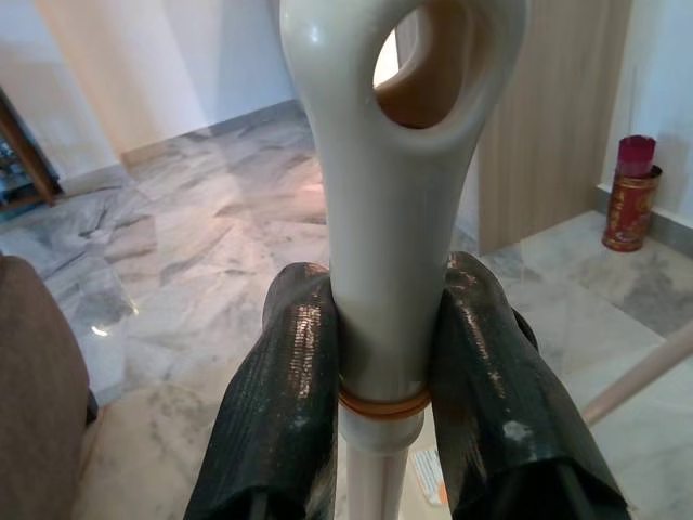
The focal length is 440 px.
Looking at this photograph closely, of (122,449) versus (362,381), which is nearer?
(362,381)

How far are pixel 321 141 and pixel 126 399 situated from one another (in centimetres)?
123.4

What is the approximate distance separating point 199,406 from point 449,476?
3.562 ft

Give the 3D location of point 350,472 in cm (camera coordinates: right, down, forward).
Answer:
(-0.1, 6.3, 12.8)

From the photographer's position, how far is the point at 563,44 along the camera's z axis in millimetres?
1035

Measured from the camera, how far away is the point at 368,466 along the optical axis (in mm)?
116

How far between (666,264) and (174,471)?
4.237 feet

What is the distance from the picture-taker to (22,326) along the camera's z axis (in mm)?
852

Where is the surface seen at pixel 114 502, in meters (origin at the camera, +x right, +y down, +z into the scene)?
(-0.483, 0.495, 0.888)

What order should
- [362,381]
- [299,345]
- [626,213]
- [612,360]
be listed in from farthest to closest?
[626,213], [612,360], [362,381], [299,345]

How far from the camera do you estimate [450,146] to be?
0.062m

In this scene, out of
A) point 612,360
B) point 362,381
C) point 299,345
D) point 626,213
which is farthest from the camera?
point 626,213

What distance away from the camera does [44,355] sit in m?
0.877

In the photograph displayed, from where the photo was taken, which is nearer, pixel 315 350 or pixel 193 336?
pixel 315 350

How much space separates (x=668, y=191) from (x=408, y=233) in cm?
137.8

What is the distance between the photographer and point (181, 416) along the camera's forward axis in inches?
40.28

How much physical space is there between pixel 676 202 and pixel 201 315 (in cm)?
134.0

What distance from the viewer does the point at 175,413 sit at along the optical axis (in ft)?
3.393

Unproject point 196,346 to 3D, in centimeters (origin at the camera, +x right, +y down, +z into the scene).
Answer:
(-42.8, 24.2, 120.7)

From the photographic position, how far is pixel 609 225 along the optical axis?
1.225 meters

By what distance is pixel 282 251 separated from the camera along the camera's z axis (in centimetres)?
151.2

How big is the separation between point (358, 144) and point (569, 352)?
106.9 cm

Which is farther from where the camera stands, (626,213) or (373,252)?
(626,213)
